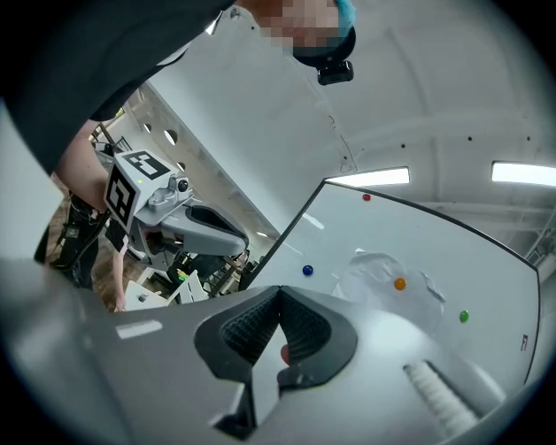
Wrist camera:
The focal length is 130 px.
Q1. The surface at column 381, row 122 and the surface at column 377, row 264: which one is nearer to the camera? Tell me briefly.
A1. The surface at column 377, row 264 is the nearer one.

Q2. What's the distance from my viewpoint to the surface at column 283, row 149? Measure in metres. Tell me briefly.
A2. Close to 2.81 meters.

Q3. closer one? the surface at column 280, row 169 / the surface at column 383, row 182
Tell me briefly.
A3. I'd say the surface at column 383, row 182.

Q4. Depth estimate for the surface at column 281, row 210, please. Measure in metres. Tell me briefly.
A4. 3.63 meters from the camera.

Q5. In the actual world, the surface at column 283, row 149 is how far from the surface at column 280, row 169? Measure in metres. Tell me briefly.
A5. Best guess: 0.53 meters.

